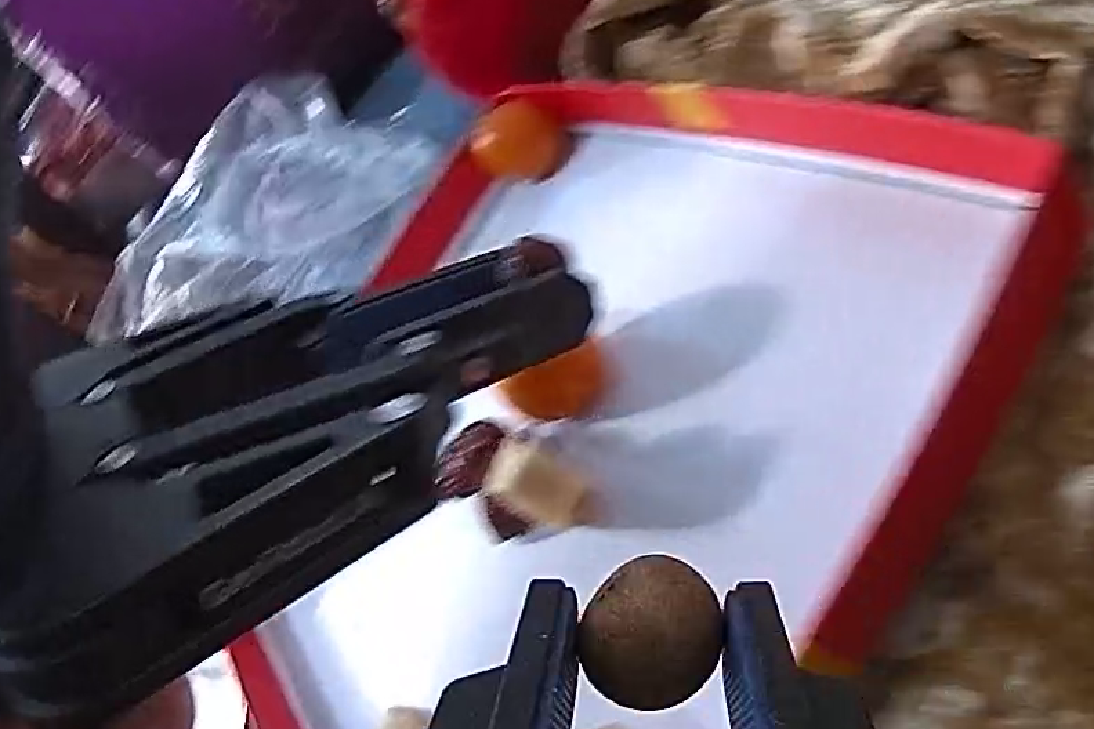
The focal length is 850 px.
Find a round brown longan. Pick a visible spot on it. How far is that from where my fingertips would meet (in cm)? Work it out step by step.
Where the fingertips would meet: pixel (650, 618), depth ≈ 12.9 cm
Round brown longan: pixel (652, 630), depth ≈ 11.4 cm
Forward = object depth - fingertip depth = 11.4 - 12.9 = -1.5 cm
Right of the fingertips ≈ 0.0 cm
Down from the fingertips ≈ -0.3 cm
Straight-line distance = √(forward² + right² + down²) = √((-1.5)² + 0.0² + (-0.3)²) = 1.5 cm
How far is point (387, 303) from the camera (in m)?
0.198
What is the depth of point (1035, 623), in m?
0.159
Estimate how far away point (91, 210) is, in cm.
73.0
